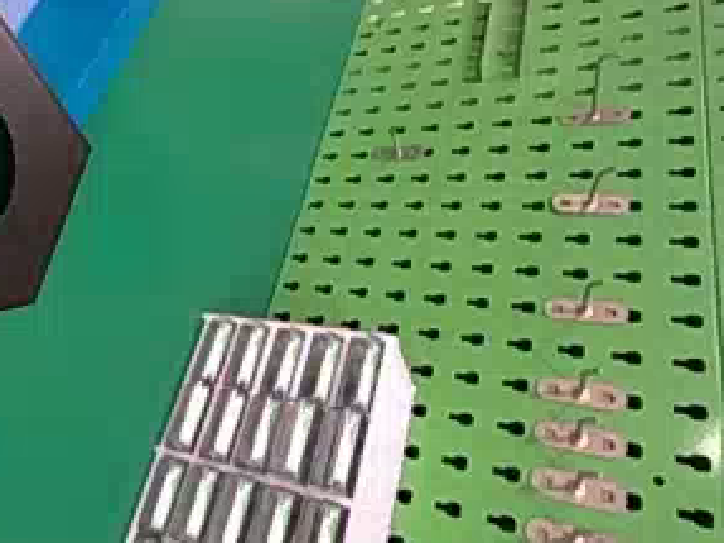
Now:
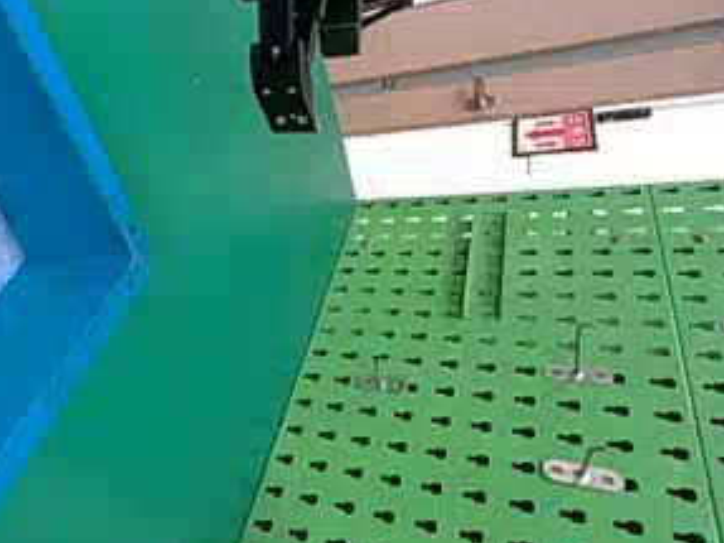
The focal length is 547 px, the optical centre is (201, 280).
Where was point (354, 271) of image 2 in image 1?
[369, 53]
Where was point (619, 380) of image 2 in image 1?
[635, 115]
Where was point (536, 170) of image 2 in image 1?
out of view
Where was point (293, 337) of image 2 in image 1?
[310, 118]
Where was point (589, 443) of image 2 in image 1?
[598, 176]
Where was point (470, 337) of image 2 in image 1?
[487, 98]
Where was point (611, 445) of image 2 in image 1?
[620, 175]
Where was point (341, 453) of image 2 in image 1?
[361, 217]
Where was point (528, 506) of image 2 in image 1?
[536, 237]
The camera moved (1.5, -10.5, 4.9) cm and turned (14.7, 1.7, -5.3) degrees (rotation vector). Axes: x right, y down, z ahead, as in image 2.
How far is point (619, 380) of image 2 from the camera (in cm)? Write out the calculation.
Same point in image 1: (635, 115)
Lens distortion: small
Without the rotation = (635, 115) rotated by (-14.7, -1.7, 5.3) degrees = (602, 299)
Parallax in y = 299 - 380 = -81 px
Pixels from centre = 299 - 280 = 19 px
Depth = (focal length * move down - pixels from centre * move ahead) / parallax = (547 * (-10.5) - 19 * 4.9) / (-81) = (-5743.5 - 93.1) / (-81) = -5836.6 / (-81) = 72.1 cm
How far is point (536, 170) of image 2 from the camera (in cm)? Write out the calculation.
Same point in image 1: out of view, so can't triangulate
Depth by eye: about 124.0 cm
